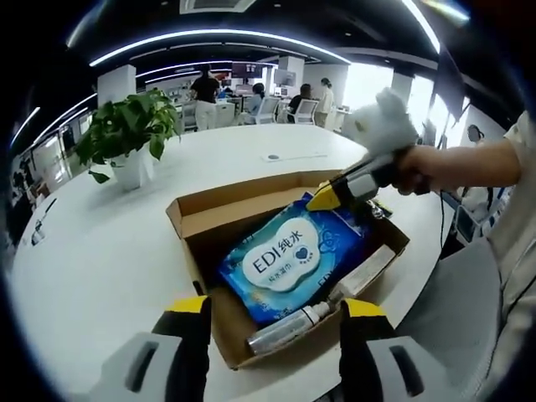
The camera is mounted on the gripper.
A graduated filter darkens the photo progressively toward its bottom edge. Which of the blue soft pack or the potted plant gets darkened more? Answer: the blue soft pack
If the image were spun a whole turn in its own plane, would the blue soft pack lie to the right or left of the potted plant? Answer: right
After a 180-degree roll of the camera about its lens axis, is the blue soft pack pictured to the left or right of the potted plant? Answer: left
